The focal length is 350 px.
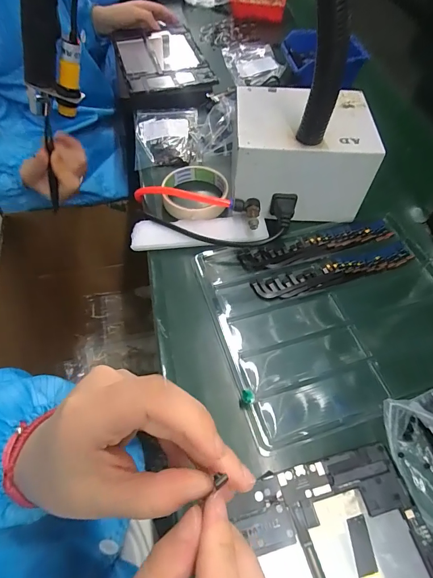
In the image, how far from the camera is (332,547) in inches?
9.62

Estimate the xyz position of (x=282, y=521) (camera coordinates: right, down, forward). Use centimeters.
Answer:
(4.7, 16.6, 25.0)

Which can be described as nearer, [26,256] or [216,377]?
[216,377]

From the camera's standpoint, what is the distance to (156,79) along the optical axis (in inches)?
23.62

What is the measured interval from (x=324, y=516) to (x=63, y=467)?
197mm

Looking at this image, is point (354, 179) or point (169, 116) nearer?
point (354, 179)

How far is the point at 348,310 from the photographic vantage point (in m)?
0.38

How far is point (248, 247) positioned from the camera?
15.94 inches

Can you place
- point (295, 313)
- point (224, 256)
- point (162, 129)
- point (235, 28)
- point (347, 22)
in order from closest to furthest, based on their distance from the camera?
point (347, 22) → point (295, 313) → point (224, 256) → point (162, 129) → point (235, 28)

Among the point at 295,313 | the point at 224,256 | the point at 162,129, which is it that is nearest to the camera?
the point at 295,313

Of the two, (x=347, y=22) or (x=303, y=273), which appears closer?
(x=347, y=22)

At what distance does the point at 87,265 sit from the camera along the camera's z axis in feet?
2.81

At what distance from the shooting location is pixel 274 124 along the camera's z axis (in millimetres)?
384

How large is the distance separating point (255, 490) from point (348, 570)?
0.08m

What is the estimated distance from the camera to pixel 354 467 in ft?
0.89

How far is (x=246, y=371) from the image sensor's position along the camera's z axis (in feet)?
1.10

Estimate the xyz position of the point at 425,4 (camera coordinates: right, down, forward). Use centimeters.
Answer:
(84.1, -114.2, 140.8)

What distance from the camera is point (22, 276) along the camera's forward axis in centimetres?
82.3

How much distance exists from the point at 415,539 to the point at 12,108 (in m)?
0.73

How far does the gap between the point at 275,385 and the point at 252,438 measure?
0.05m

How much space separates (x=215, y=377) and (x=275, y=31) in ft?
2.55

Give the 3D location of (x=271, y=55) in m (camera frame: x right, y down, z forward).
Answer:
(0.109, -0.460, 0.692)

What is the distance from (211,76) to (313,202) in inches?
13.30
